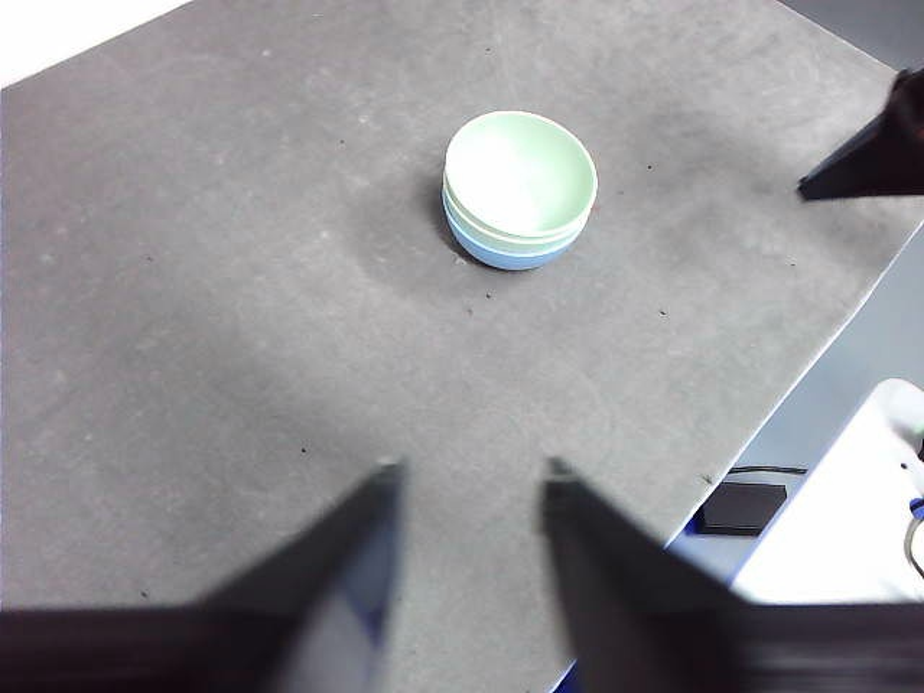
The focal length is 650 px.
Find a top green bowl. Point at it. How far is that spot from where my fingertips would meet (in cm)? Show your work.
Where the fingertips would meet: at (472, 479), depth ~ 13.3 cm
Top green bowl: at (521, 173), depth ~ 64.7 cm
Forward = object depth - fingertip depth = 64.7 - 13.3 = 51.4 cm
Right of the fingertips ~ 4.9 cm
Down from the fingertips ~ -19.8 cm
Total distance = sqrt(forward**2 + right**2 + down**2) = sqrt(51.4**2 + 4.9**2 + (-19.8)**2) = 55.3 cm
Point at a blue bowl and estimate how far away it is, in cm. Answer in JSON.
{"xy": [498, 259], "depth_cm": 61.2}
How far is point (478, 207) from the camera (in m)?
0.639
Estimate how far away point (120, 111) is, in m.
0.701
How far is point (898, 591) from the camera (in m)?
0.500
